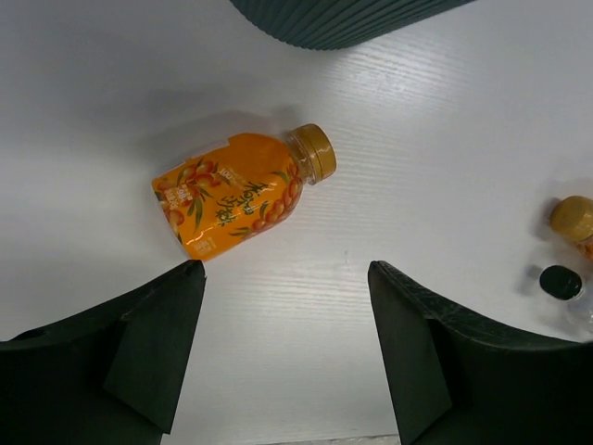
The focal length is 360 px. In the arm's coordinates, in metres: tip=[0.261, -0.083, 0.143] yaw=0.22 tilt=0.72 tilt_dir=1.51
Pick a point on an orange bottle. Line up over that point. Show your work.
Orange bottle: pixel (243, 193)
Going straight down, the gripper lands at: (258, 228)
Error right in the picture ≈ -0.009 m
Error up in the picture ≈ 0.024 m
Picture right, in the arm's axes = (cos(yaw), sin(yaw)) = (cos(0.22), sin(0.22)) = (0.976, 0.218)
Picture up, in the arm's axes = (-sin(yaw), cos(yaw)) = (-0.218, 0.976)
Move = error right × picture right + error up × picture up = -0.009 × (0.976, 0.218) + 0.024 × (-0.218, 0.976) = (-0.014, 0.021) m
Goal = tip + move = (0.261, -0.083) + (-0.014, 0.021) = (0.247, -0.062) m
Distance to move = √((-0.014)² + 0.021²) = 0.025 m
Already lined up (within 0.02 m)? 0.025 ≥ 0.02, so no
